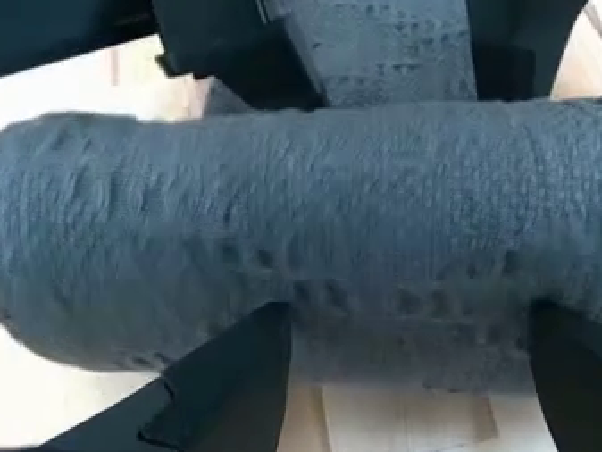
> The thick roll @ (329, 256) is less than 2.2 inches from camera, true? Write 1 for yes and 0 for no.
0
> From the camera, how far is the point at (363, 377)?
4.7 inches
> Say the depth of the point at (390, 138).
4.1 inches
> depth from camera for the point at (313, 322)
4.3 inches
